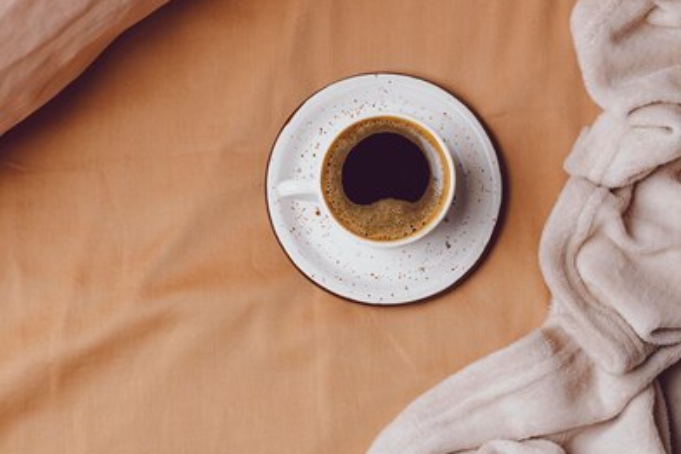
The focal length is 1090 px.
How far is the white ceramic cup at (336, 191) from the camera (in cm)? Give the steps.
Edge pixels: (275, 188), (456, 186)
Actual size ≈ 13.1 cm
Size in pixels = √((456 - 275)² + (188 - 186)²) = 181 px
Distance from the camera = focal length × actual size / size in pixels = 1090 × 13.1 / 181 = 78.9 cm
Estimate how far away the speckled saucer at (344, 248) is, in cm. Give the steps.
Edge pixels: (264, 188), (503, 188)
Actual size ≈ 18.7 cm
Size in pixels = 503 - 264 = 239 px
Distance from the camera = focal length × actual size / size in pixels = 1090 × 18.7 / 239 = 85.3 cm
